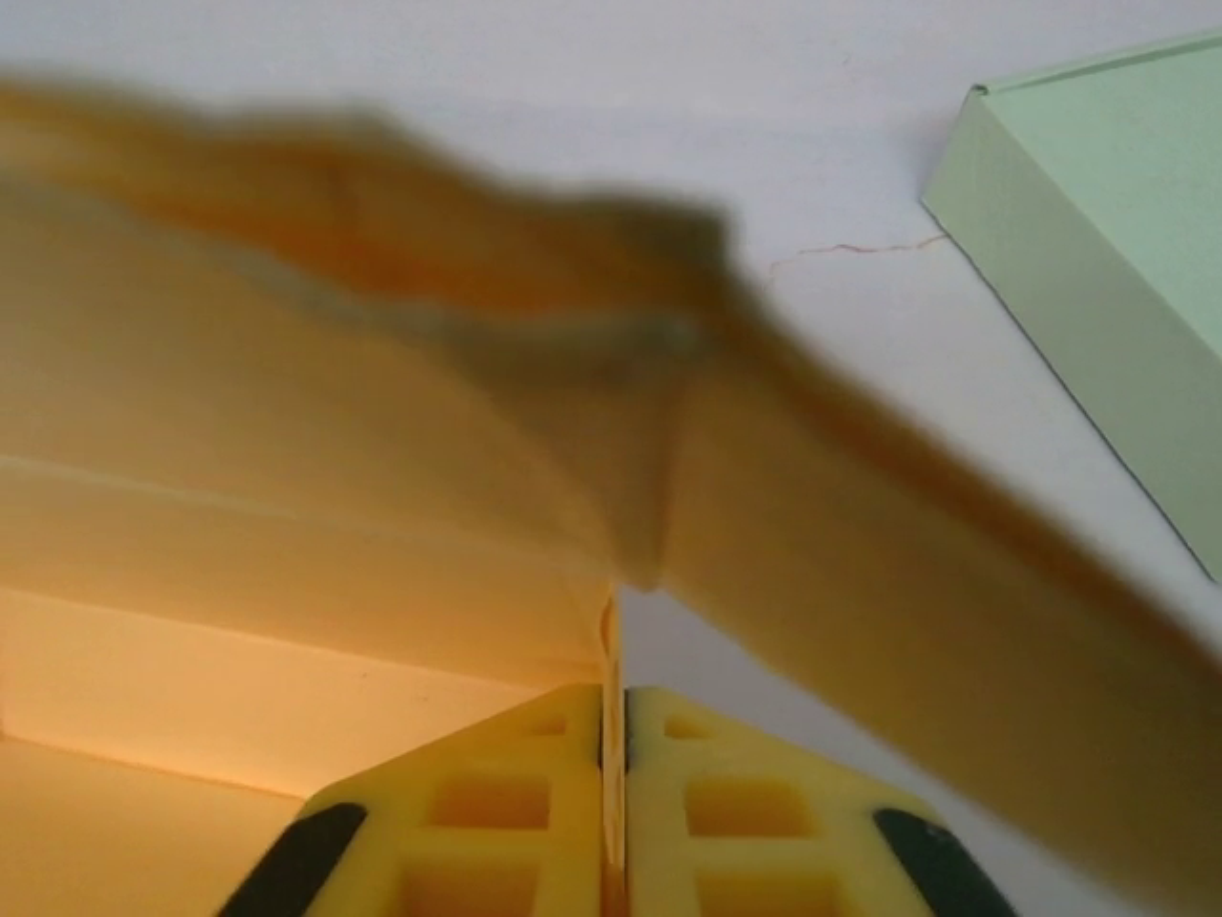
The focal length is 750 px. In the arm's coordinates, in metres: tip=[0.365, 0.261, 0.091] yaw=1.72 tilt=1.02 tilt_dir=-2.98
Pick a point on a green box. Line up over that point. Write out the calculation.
Green box: pixel (1075, 186)
Spot straight below the gripper: (617, 805)
Error right in the image ≈ 0.122 m
Error up in the image ≈ 0.146 m
Image right, in the arm's axes = (cos(yaw), sin(yaw)) = (cos(1.72), sin(1.72)) = (-0.149, 0.989)
Image up, in the arm's axes = (-sin(yaw), cos(yaw)) = (-0.989, -0.149)
Move = error right × image right + error up × image up = 0.122 × (-0.149, 0.989) + 0.146 × (-0.989, -0.149) = (-0.163, 0.099) m
Target = tip + move = (0.365, 0.261) + (-0.163, 0.099) = (0.202, 0.360) m
Distance to move = √((-0.163)² + 0.099²) = 0.191 m
Lined up before the move (within 0.02 m)? 0.191 ≥ 0.02, so no
